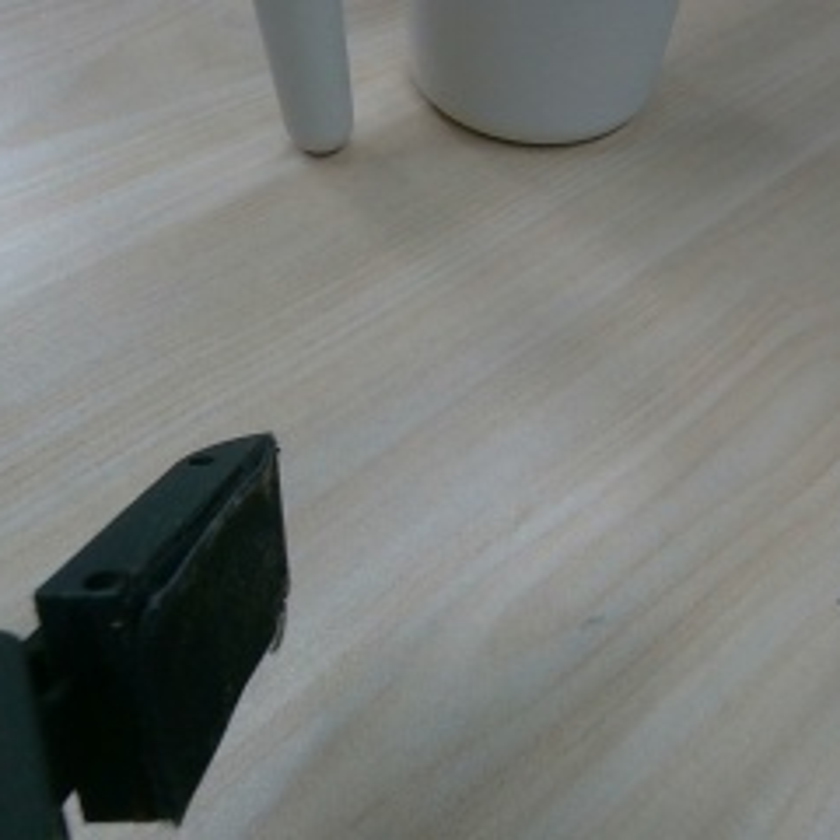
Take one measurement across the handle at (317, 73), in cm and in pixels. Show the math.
Physical size ≈ 1.7 cm
Endpoints: (276, 79), (349, 70)
Apparent size = √((349 − 276)² + (79 − 70)²) = 74 px
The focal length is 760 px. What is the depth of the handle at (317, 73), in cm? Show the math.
Distance from the camera = focal length × physical size / apparent size = 760 × 1.7 / 74 = 17.5 cm
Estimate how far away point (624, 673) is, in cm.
13.0
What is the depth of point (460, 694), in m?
0.126
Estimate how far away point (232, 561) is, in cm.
8.0
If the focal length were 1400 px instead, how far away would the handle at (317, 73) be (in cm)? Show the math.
Distance from the camera = focal length × physical size / apparent size = 1400 × 1.7 / 74 = 32.2 cm
